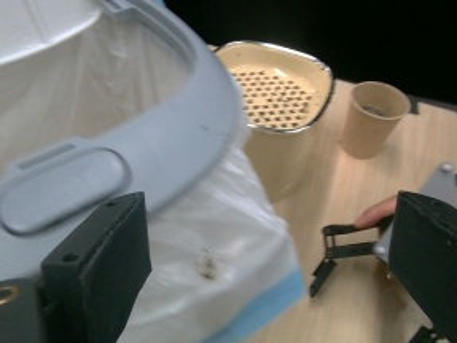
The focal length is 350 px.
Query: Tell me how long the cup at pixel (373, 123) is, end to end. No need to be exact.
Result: around 4 inches
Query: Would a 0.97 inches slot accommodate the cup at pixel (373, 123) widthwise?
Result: nope
